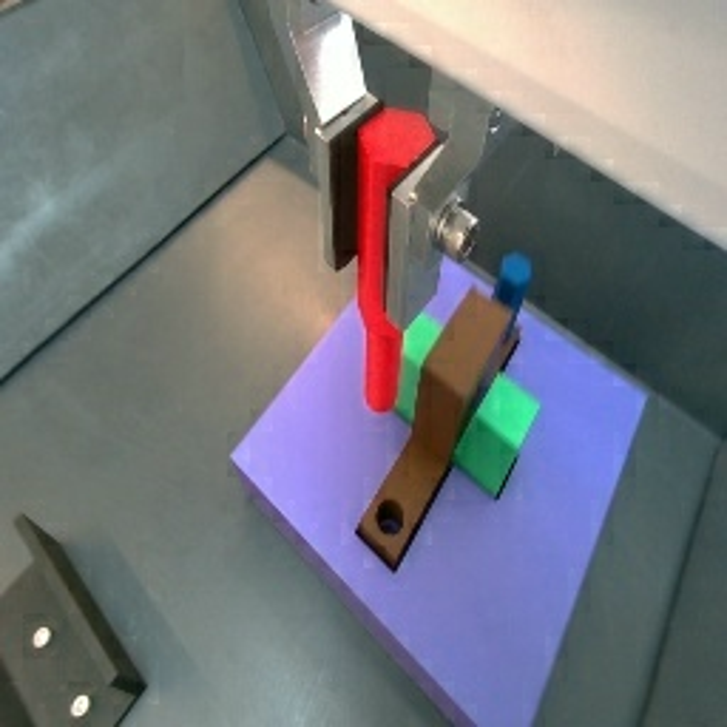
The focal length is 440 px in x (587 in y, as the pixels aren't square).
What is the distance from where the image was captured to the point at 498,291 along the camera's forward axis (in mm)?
322

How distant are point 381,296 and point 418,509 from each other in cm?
17.4

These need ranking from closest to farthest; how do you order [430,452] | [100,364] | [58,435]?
[430,452], [58,435], [100,364]

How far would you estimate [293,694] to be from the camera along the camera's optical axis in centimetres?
30.4

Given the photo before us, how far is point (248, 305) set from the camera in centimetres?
45.5

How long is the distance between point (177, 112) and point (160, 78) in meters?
0.031

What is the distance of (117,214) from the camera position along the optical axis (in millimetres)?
468

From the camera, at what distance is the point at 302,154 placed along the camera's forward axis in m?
0.562

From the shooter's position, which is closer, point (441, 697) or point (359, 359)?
point (441, 697)

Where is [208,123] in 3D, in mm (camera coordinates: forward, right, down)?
(523, -174, -214)

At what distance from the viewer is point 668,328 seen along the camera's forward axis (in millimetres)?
377

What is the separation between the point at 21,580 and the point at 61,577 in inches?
2.70

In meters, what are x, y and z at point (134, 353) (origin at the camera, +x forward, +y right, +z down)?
(0.429, -0.214, -0.007)

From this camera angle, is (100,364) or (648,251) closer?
(648,251)

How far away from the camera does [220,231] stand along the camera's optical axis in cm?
50.2

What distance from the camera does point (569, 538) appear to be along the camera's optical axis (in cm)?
29.7

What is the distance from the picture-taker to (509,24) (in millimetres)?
65

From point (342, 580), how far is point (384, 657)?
0.065 meters

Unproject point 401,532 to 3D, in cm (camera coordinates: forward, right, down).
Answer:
(28.9, 3.0, 8.3)

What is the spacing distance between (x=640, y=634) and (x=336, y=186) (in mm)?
341

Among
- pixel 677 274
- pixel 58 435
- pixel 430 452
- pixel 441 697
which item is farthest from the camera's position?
pixel 58 435

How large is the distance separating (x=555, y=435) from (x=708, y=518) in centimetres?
13.9

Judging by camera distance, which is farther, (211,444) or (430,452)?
(211,444)
